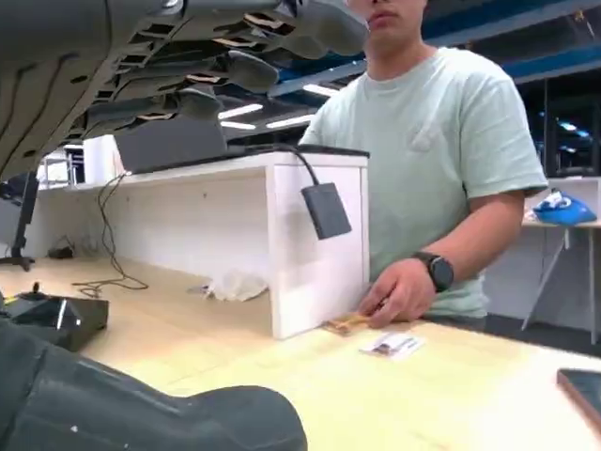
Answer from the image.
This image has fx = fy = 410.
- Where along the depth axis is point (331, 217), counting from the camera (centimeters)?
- 50.0 cm.
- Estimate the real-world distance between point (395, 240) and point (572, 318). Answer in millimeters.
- 2276 mm.
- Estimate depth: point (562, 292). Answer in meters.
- 2.556 m.
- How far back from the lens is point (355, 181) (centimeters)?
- 61.6 cm.
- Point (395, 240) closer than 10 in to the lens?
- No.
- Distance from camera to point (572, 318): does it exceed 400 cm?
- No.
